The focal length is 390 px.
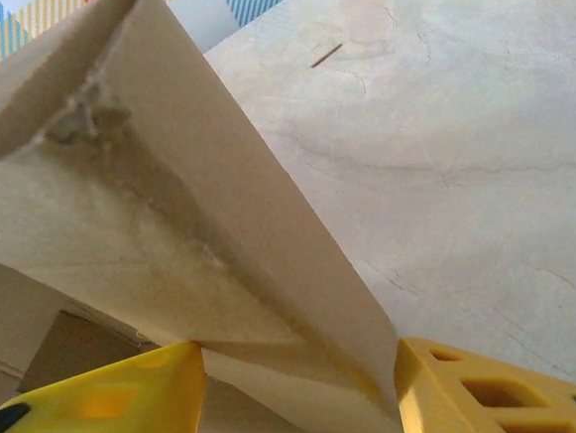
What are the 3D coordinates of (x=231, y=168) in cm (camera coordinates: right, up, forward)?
(-1.1, 0.9, 7.6)

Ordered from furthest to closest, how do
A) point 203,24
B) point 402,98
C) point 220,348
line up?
point 203,24, point 402,98, point 220,348

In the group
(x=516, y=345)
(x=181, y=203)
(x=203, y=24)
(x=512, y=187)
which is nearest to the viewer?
(x=181, y=203)

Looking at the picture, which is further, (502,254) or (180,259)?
(502,254)

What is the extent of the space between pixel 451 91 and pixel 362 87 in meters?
0.08

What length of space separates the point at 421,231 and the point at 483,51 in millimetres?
163

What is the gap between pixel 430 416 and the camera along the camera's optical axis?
0.07 m

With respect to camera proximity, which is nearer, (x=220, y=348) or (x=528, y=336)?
(x=220, y=348)

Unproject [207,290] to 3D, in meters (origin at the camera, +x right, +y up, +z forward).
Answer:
(-0.014, -0.013, 0.069)

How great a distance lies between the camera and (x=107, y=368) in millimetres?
76

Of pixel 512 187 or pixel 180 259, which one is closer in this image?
pixel 180 259

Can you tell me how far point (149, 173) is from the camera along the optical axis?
0.175 feet

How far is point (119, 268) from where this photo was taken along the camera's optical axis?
6.7 centimetres

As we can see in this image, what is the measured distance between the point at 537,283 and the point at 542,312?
1.3 centimetres

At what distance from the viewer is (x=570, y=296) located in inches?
5.74

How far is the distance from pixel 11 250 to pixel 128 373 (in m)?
0.03

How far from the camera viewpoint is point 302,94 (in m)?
0.35

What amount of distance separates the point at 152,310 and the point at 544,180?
18.6 centimetres

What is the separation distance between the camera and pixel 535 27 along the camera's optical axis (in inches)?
10.37

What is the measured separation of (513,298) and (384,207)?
8.2 cm

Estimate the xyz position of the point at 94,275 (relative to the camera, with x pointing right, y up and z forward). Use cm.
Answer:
(-3.5, -1.1, 7.1)

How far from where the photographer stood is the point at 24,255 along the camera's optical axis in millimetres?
69

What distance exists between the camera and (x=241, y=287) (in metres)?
0.07
